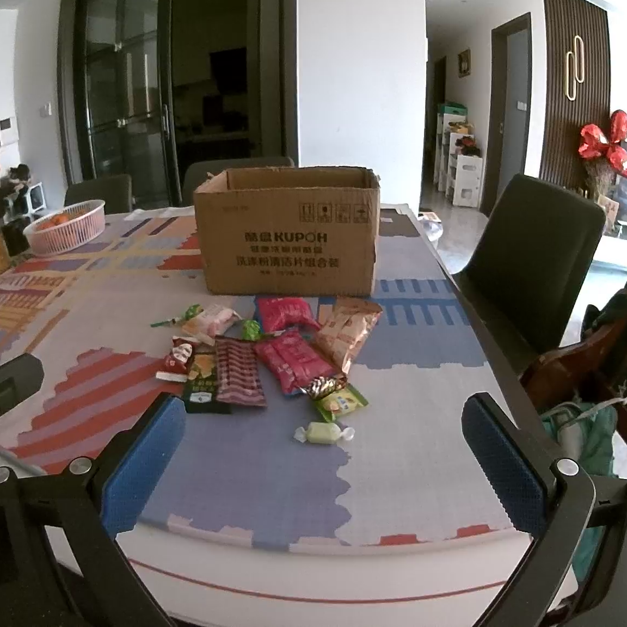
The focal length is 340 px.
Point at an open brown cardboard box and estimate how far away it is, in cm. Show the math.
Location: (289, 234)
Edge pixels: (197, 231), (379, 231)
Size in the image = 379 - 197 = 182 px
Physical size ≈ 23.1 cm
Depth = focal length * physical size / size in the image = 340 * 23.1 / 182 = 43.2 cm
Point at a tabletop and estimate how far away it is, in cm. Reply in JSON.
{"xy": [265, 566], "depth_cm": 16.3}
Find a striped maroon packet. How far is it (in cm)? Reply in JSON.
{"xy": [238, 372], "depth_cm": 30.9}
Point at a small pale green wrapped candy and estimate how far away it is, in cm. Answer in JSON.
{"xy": [324, 433], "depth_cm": 25.4}
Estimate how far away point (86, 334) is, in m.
0.372
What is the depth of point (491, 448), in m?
0.080
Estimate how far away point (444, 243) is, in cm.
257.6
